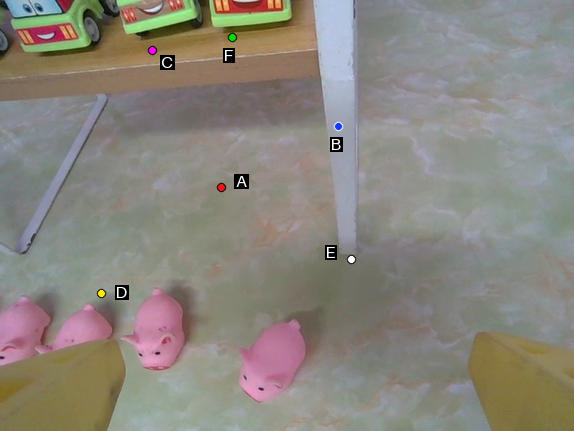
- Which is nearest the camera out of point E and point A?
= point E
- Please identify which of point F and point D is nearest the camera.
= point F
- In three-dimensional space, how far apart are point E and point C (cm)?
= 18.0
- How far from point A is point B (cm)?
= 18.1
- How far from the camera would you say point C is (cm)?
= 13.8
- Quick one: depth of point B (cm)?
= 14.5
